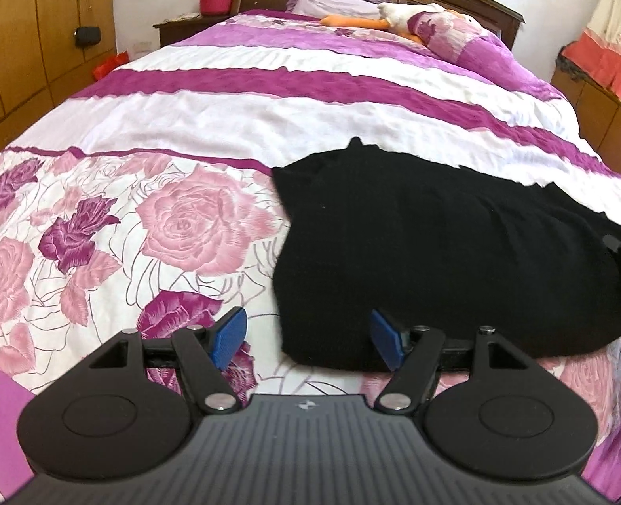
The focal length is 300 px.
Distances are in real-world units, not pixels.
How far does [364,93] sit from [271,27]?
937 mm

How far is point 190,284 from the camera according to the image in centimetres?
19.2

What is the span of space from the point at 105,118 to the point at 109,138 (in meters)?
0.096

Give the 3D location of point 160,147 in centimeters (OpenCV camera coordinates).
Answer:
(-17.4, -12.1, 29.7)

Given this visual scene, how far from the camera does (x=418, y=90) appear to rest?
539 mm

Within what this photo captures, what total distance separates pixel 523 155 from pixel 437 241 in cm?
30.2

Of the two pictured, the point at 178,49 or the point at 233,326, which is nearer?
the point at 233,326

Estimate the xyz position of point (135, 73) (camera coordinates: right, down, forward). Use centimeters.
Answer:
(-43.0, -43.8, 53.8)

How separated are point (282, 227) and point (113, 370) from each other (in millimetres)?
189

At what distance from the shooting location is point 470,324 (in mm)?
189

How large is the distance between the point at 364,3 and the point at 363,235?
173.2 centimetres

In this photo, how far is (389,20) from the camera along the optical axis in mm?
1072

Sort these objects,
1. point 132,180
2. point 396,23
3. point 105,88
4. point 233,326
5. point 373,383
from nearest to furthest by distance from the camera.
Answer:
point 233,326 → point 373,383 → point 132,180 → point 105,88 → point 396,23

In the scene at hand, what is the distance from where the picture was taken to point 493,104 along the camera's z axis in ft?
1.765

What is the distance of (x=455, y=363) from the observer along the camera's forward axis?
89mm

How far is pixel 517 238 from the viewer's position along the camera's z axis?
25.6cm

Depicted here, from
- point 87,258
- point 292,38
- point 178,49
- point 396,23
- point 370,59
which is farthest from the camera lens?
point 396,23

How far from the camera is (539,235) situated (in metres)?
0.265

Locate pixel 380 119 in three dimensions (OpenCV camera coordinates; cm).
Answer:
(9.5, -17.9, 36.4)

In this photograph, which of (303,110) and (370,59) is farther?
(370,59)

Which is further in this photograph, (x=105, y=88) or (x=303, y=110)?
(x=105, y=88)

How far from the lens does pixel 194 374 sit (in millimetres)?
70

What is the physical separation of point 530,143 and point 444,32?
2.259 feet
